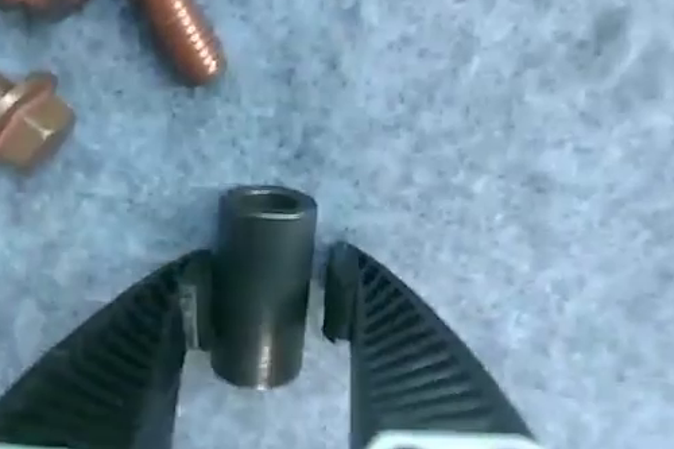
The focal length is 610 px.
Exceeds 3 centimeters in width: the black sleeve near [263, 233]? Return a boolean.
false

